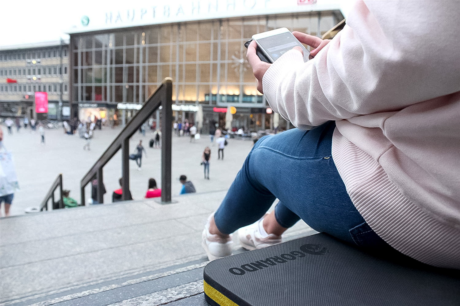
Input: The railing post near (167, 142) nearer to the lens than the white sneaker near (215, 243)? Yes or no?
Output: no
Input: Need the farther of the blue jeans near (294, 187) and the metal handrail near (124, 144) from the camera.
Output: the metal handrail
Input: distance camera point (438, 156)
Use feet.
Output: approx. 3.8 ft
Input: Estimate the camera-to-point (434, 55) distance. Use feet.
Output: approx. 3.6 ft
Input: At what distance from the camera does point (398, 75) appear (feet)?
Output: approx. 3.7 ft
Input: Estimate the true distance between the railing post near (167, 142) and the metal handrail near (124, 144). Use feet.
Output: approx. 1.3 ft
